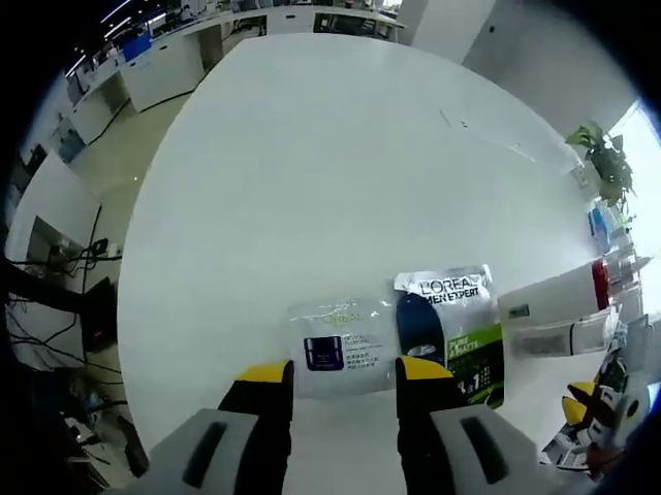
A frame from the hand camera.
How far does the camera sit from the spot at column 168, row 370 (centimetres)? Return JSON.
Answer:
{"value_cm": 12.0}
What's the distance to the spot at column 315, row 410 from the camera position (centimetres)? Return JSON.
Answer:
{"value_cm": 13.2}
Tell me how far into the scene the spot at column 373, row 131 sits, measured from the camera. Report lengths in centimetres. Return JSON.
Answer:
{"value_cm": 22.9}
